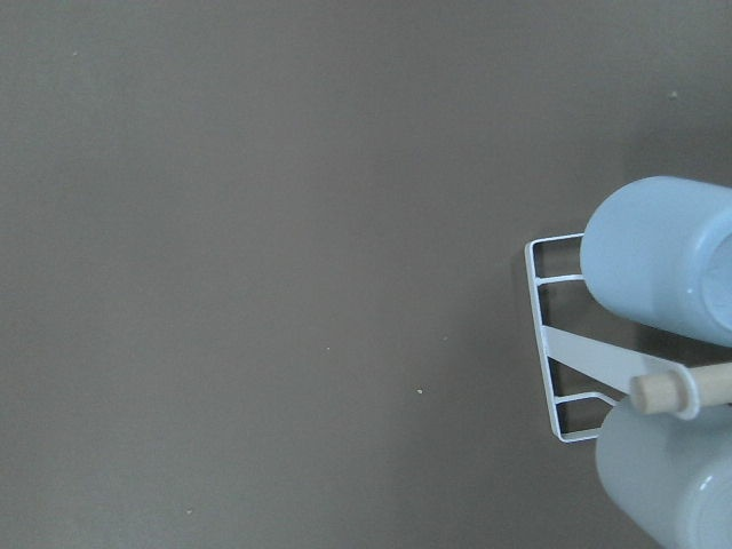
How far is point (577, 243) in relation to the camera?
0.398m

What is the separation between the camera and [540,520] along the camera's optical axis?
0.392 metres

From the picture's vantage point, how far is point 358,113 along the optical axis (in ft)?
1.315

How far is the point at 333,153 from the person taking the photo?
40.1cm

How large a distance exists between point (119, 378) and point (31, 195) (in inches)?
6.15

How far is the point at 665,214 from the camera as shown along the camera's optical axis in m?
0.263

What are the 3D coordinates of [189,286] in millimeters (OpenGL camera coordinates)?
(-134, -7, -402)

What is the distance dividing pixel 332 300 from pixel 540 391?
0.169m

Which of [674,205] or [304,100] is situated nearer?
[674,205]

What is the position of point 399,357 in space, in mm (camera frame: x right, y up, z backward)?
(25, -59, -396)

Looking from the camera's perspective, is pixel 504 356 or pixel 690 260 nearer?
pixel 690 260

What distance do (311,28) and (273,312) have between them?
0.715 ft

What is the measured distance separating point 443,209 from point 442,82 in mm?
96

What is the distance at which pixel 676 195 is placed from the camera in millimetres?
266

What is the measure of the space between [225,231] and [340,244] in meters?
0.087

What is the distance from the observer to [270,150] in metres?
0.402

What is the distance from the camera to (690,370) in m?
0.211

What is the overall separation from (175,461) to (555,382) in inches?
11.43

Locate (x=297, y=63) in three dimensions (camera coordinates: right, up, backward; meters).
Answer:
(-0.052, 0.163, -0.404)

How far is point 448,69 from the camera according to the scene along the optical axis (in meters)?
0.400
